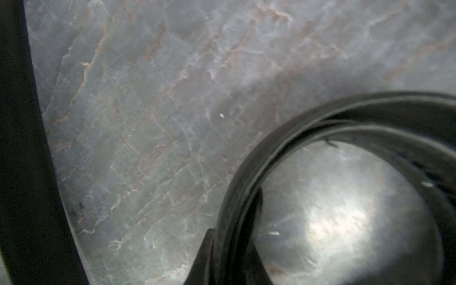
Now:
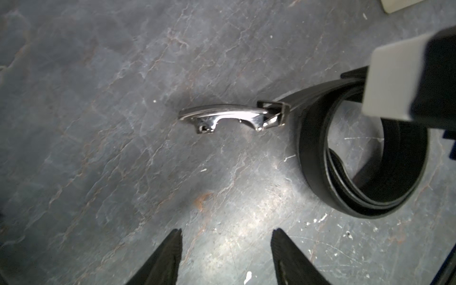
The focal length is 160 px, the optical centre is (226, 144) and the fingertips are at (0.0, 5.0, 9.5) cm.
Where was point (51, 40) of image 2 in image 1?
[123, 29]
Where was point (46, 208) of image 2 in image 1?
[109, 212]
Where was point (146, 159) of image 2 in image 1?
[200, 193]
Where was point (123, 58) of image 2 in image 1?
[191, 48]
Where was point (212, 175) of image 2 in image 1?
[286, 245]
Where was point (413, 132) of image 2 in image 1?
out of view
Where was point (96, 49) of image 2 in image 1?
[163, 38]
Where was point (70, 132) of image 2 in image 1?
[130, 142]
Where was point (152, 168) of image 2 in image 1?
[205, 206]
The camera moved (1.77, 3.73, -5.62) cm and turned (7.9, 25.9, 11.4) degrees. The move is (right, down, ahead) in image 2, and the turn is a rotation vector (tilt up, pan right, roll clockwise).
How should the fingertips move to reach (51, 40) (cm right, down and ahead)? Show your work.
In image 1: (123, 29)
Lens distortion: small
With the camera's turn undone = (123, 29) rotated by (-7.9, -25.9, -11.4) degrees = (-49, 43)
Shift in x = -49 − 51 = -100 px
Pixels from centre = -49 − 226 = -275 px
Depth = (focal length × move right − pixels from centre × move ahead) ÷ shift = (160 × 1.77 − (-275) × (-5.62)) ÷ (-100) = (283.2 − 1545.5) ÷ (-100) = -1262.3 ÷ (-100) = 12.6 cm
Right of the camera ≈ -13.8 cm
Down from the camera ≈ -7.6 cm
Offset = (right, down, depth) − fingertips = (-13.8, -7.6, 12.6) − (0.0, 5.0, 9.5) = (-13.8, -12.6, 3.1) cm
Between the fingers? no
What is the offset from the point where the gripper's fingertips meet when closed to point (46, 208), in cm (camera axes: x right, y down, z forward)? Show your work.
In image 1: (109, 212)
Lens distortion: small
With the camera's turn undone = (109, 212) rotated by (-7.9, -25.9, -11.4) degrees = (-68, 358)
Shift in y = 358 − 208 = 150 px
Pixels from centre = 358 − 144 = 214 px
Depth = (focal length × move down − pixels from centre × move ahead) ÷ shift = (160 × 3.73 − 214 × (-5.62)) ÷ 150 = (596.8 − (-1202.68)) ÷ 150 = 1799.48 ÷ 150 = 12.0 cm
Right of the camera ≈ -13.6 cm
Down from the camera ≈ 4.5 cm
Offset = (right, down, depth) − fingertips = (-13.6, 4.5, 12.0) − (0.0, 5.0, 9.5) = (-13.6, -0.5, 2.5) cm
Between the fingers? no
